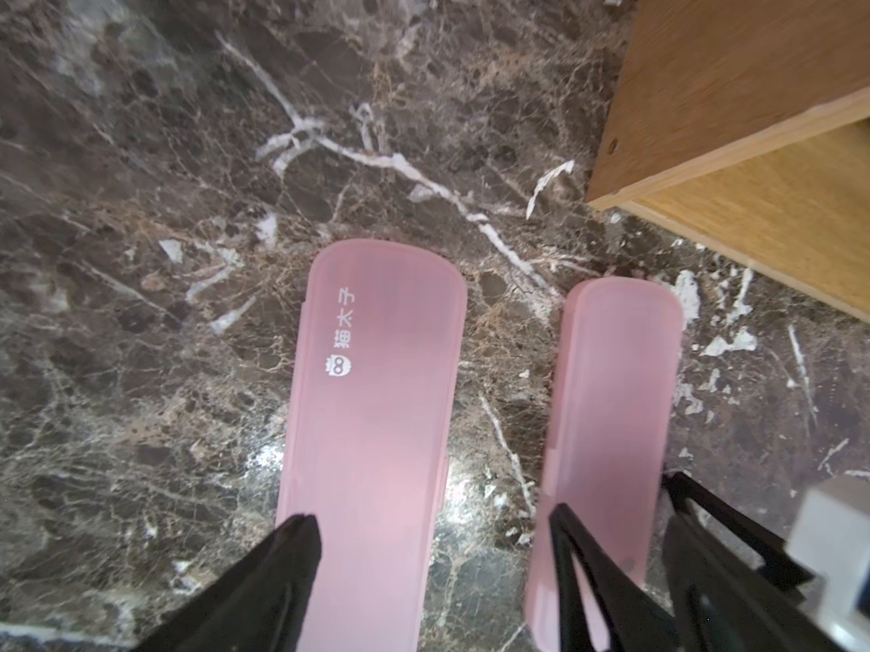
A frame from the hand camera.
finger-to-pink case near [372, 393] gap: 0.10 meters.
